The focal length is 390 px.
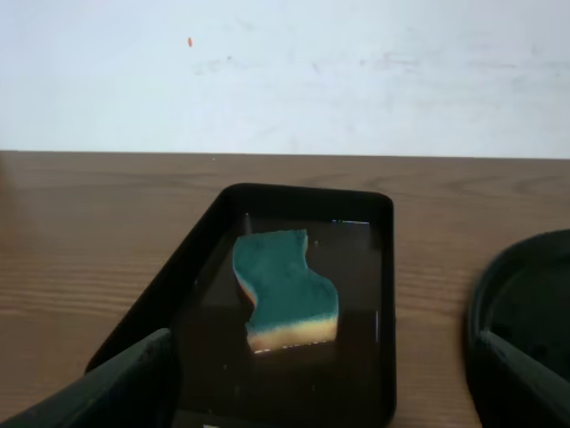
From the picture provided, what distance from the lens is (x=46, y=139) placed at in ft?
2.121

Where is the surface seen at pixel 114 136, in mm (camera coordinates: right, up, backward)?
(-264, 121, -630)

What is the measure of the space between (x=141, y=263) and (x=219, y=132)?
0.905 ft

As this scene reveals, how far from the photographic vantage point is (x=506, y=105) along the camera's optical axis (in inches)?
20.94

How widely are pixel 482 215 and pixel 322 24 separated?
32.3cm

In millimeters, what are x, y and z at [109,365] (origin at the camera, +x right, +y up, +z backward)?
(-33, -28, -76)

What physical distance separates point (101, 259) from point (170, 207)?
0.355 feet

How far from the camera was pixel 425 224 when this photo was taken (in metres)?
0.429

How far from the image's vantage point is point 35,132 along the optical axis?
0.643 m

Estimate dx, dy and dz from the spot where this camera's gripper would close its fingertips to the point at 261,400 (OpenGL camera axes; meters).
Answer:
(-0.024, -0.089, -0.162)

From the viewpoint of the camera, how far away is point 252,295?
0.312 metres

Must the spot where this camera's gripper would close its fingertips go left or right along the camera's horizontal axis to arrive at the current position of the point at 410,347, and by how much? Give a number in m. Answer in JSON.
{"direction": "right", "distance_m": 0.087}

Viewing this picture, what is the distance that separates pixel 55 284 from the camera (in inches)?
14.73

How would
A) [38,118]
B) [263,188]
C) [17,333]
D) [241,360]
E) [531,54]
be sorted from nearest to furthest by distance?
1. [241,360]
2. [17,333]
3. [263,188]
4. [531,54]
5. [38,118]

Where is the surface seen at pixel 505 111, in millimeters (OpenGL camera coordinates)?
(325, 152, -537)

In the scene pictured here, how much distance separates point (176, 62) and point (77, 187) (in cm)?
21.7

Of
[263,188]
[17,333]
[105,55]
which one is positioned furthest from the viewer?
[105,55]

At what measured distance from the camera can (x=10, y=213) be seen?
1.621 ft

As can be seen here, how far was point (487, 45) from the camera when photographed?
49.7 cm

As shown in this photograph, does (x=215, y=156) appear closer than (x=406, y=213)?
No

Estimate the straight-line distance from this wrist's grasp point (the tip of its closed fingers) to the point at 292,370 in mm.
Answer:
196

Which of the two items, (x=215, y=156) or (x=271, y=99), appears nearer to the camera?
(x=271, y=99)

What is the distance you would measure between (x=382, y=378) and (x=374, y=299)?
81 millimetres

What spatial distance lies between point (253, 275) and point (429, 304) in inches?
6.00

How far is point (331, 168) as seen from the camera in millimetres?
561

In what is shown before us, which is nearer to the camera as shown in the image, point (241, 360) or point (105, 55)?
point (241, 360)

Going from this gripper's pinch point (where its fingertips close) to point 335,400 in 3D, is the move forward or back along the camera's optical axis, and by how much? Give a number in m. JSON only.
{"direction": "forward", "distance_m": 0.158}
